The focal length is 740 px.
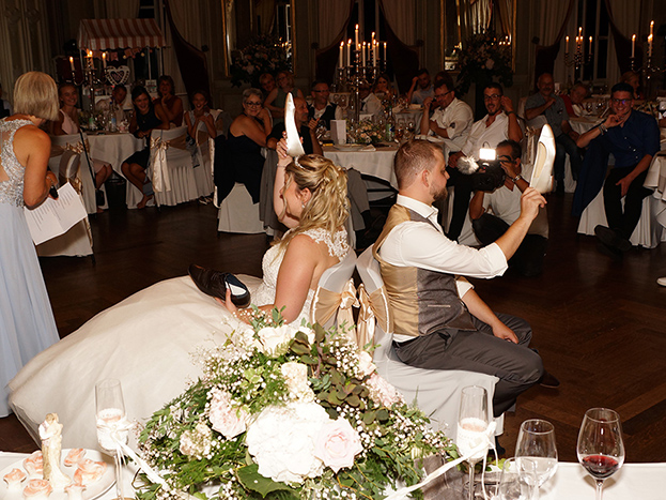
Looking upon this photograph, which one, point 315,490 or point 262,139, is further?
point 262,139

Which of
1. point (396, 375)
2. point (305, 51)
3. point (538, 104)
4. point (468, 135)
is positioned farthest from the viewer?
point (305, 51)

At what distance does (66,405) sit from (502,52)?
11.6 meters

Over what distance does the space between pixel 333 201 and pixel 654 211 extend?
4.15 m

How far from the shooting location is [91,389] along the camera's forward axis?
2.49 metres

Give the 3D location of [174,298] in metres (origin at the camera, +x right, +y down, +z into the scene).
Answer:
(-0.58, 0.18, 2.71)

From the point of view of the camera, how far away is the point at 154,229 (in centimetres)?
726

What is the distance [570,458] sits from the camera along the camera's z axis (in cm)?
288

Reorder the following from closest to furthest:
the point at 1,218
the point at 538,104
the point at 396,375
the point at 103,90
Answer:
the point at 396,375, the point at 1,218, the point at 538,104, the point at 103,90

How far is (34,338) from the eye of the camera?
11.6 feet

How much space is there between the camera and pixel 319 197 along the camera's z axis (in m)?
2.81

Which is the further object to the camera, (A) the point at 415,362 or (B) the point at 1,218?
(B) the point at 1,218

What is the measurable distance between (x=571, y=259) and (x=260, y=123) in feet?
11.0

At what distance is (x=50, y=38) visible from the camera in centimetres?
1193

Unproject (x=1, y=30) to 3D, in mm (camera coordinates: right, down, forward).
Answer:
(-4496, -2974, 10136)

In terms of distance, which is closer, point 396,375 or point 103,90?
point 396,375

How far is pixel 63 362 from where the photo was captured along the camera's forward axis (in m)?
2.55

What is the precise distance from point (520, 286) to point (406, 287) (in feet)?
8.90

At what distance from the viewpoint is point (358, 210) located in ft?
20.1

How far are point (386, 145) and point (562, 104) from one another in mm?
2883

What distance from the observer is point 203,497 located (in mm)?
1238

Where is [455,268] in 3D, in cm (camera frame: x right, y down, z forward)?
(43, 6, 257)

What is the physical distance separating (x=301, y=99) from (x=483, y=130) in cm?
174
